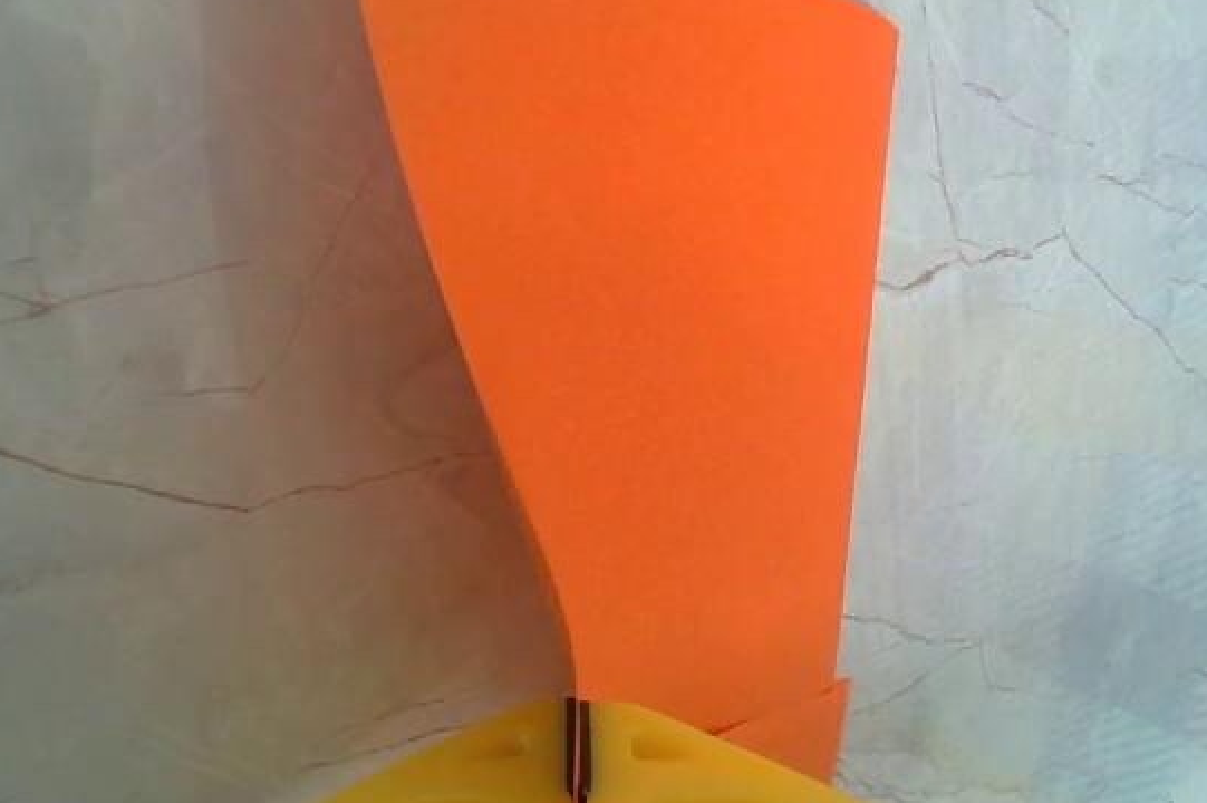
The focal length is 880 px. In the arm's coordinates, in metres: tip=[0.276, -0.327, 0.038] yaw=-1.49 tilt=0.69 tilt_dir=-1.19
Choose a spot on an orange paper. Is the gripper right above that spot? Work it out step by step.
Orange paper: at (639, 114)
Where the gripper would land: (480, 673)
Error right in the image ≈ 0.021 m
Error up in the image ≈ 0.065 m
Image right, in the arm's axes = (cos(yaw), sin(yaw)) = (cos(-1.49), sin(-1.49)) = (0.081, -0.997)
Image up, in the arm's axes = (-sin(yaw), cos(yaw)) = (0.997, 0.081)
Move = error right × image right + error up × image up = 0.021 × (0.081, -0.997) + 0.065 × (0.997, 0.081) = (0.067, -0.016) m
Goal = tip + move = (0.276, -0.327) + (0.067, -0.016) = (0.343, -0.343) m
Length of the move = √(0.067² + (-0.016)²) = 0.069 m
Lined up (within 0.02 m)? 0.069 ≥ 0.02, so no
